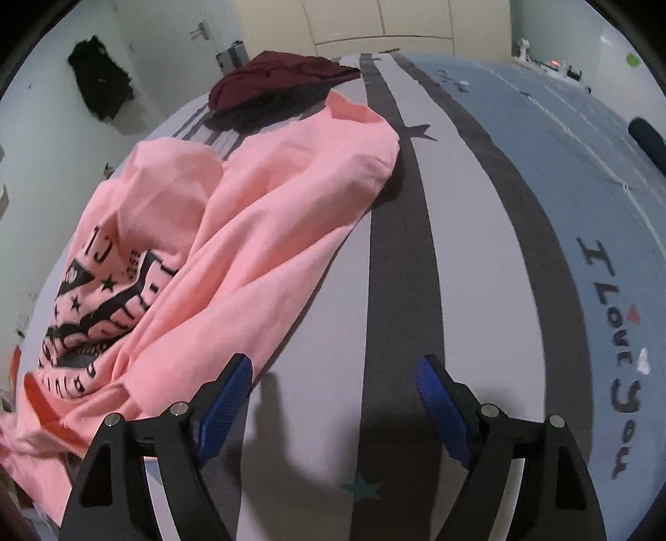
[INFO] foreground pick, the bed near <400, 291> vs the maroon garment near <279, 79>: bed
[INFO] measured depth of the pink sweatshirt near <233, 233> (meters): 0.150
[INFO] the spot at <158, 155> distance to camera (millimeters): 142
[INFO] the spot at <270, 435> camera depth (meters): 0.115
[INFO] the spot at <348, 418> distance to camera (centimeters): 11.3
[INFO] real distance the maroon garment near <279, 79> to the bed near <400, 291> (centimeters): 50.5
